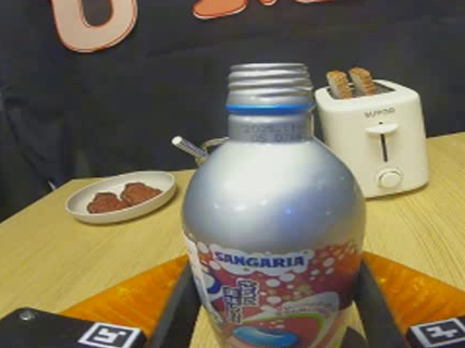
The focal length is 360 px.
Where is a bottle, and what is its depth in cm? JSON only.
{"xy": [272, 199], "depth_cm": 9.8}
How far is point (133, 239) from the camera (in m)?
0.405
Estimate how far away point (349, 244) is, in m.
0.105
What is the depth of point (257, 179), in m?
0.102
